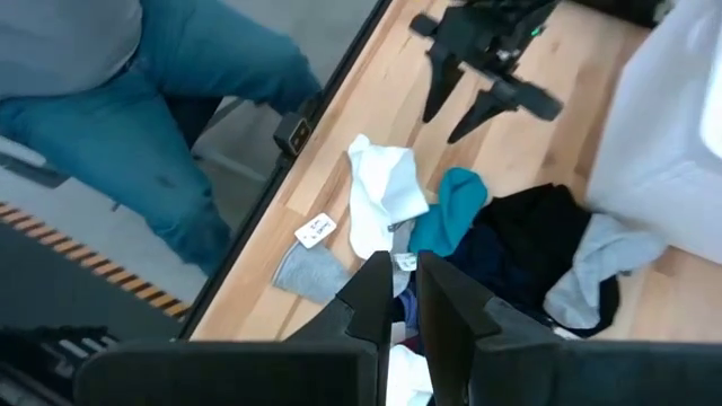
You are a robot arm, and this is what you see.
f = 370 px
Please determine whether the white garment at (387,201) is within 200 millimeters of the gripper's fingertips in straight-line distance.
A: Yes B: No
B
To bring the paper tag at (319,227) into line with the stationary gripper, toward which side of the picture should it be moved?
A: left B: right
B
